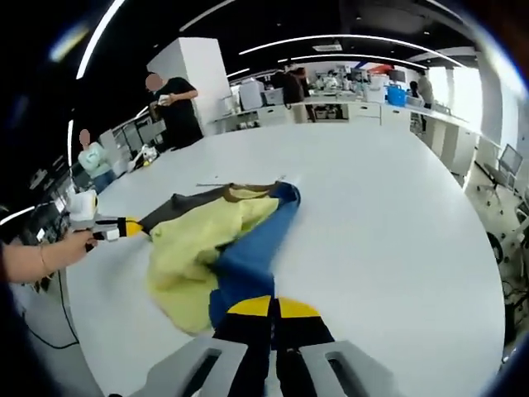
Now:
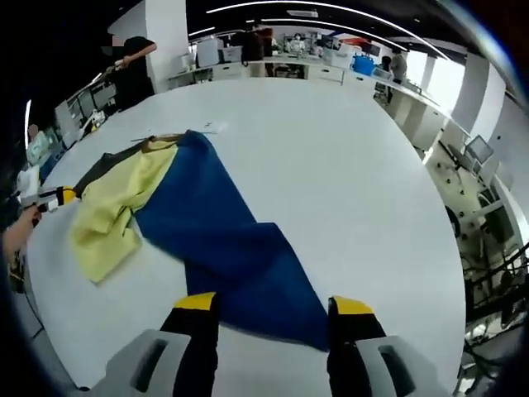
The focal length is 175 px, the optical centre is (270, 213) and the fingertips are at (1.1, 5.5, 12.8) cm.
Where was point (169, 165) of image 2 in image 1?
[268, 215]
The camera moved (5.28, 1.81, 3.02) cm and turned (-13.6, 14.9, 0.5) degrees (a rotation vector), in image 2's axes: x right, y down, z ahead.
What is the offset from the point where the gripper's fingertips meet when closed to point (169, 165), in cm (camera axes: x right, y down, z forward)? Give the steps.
Same point in image 1: (268, 215)
Lens distortion: too large to triangulate
Estimated depth: about 21.8 cm
Right of the camera: about -14.8 cm
Down from the camera: about -7.2 cm
From the fingertips = (right, down, depth) - fingertips = (-14.8, -7.2, 21.8) - (1.1, 5.5, 12.8) = (-15.9, -12.7, 9.0) cm
Between the fingers? no
